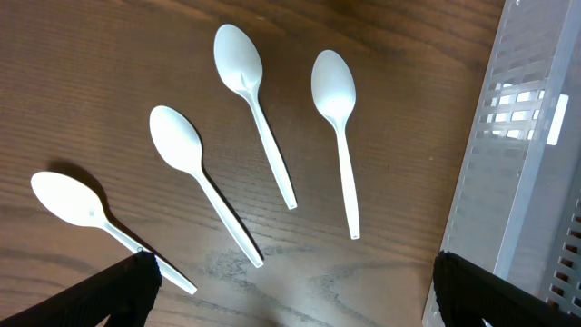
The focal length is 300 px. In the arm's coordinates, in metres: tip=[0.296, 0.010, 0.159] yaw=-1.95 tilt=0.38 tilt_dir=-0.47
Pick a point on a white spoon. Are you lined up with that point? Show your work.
White spoon: at (174, 135)
Going straight down, the gripper lands at: (284, 186)
Error right in the picture ~ -0.097 m
Error up in the picture ~ 0.043 m
Picture right, in the arm's axes = (cos(yaw), sin(yaw)) = (cos(-1.95), sin(-1.95)) = (-0.370, -0.929)
Picture up, in the arm's axes = (-sin(yaw), cos(yaw)) = (0.929, -0.370)
Move = error right * picture right + error up * picture up = -0.097 * (-0.370, -0.929) + 0.043 * (0.929, -0.370) = (0.076, 0.074) m
Target = tip + move = (0.296, 0.010) + (0.076, 0.074) = (0.372, 0.084) m
Distance to move = sqrt(0.076**2 + 0.074**2) = 0.106 m
Lined up (within 0.02 m)? 0.106 >= 0.02, so no
